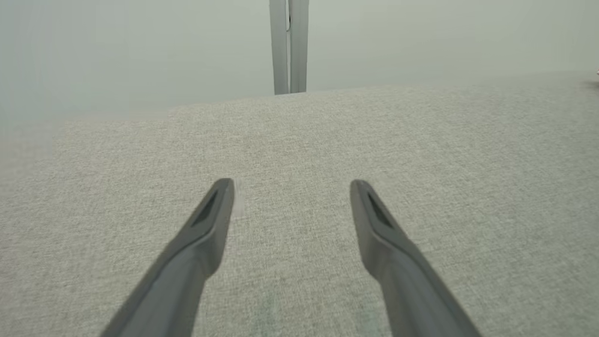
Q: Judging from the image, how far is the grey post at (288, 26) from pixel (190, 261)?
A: 24.8in
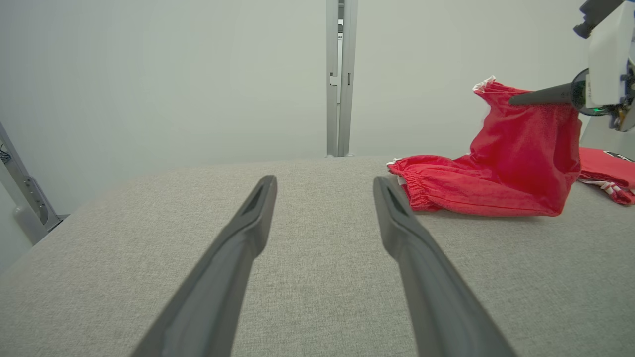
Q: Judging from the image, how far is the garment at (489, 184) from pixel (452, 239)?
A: 3.7in
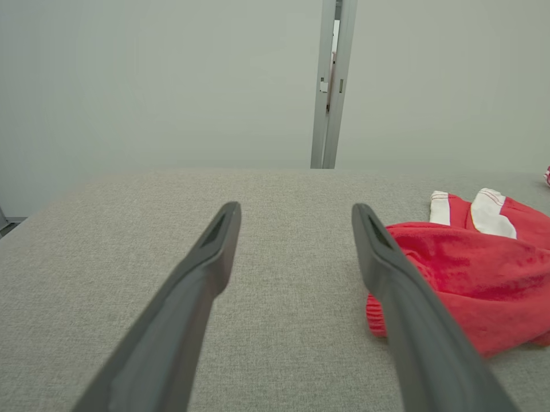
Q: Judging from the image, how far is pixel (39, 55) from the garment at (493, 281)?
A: 39.5in
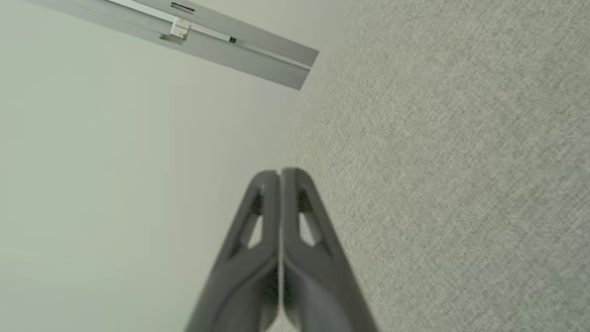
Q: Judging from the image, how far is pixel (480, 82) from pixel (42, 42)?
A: 27.9in
